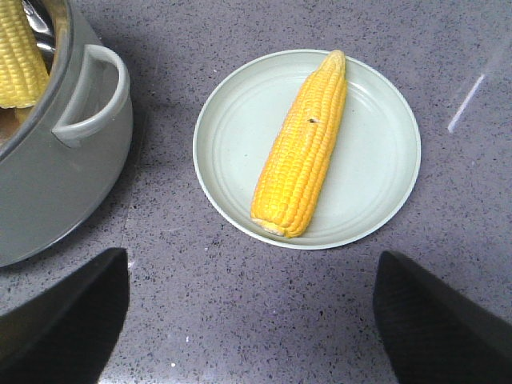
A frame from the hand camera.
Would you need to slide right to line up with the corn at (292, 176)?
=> yes
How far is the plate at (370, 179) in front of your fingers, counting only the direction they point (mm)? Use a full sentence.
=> Projected onto the approach axis, the distance from the fingertips to the plate at (370, 179) comes to 224 mm.
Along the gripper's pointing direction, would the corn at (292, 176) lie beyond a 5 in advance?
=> yes
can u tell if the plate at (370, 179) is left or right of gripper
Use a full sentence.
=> From the hand's current position, the plate at (370, 179) is to the right.
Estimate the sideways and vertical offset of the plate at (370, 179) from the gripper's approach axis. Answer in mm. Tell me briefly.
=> Go 102 mm to the right and 54 mm down.
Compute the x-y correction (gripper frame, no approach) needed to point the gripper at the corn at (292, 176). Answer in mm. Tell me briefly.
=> Shift 30 mm to the right and 38 mm down.
